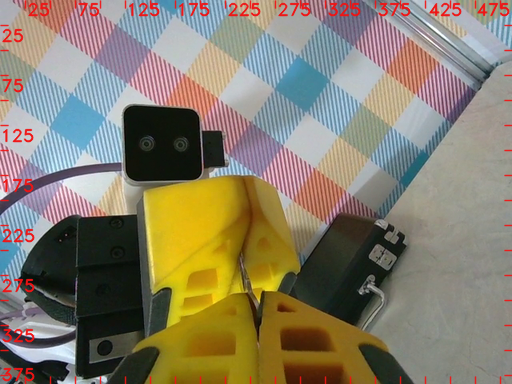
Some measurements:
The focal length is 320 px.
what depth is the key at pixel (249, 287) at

approx. 9.5 cm

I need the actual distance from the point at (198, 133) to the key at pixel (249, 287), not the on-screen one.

approx. 10.7 cm

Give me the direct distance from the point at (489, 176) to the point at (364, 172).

approx. 27.5 cm

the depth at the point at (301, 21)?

approx. 67.0 cm

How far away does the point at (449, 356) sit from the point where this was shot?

approx. 33.7 cm

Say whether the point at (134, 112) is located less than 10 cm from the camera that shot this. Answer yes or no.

no

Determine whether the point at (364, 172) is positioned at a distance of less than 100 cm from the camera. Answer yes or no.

yes

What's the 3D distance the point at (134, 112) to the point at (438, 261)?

approx. 44.1 cm

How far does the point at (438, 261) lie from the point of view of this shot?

approx. 43.3 cm

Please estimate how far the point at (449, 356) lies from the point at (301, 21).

approx. 64.8 cm

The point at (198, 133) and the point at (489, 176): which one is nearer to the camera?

the point at (198, 133)

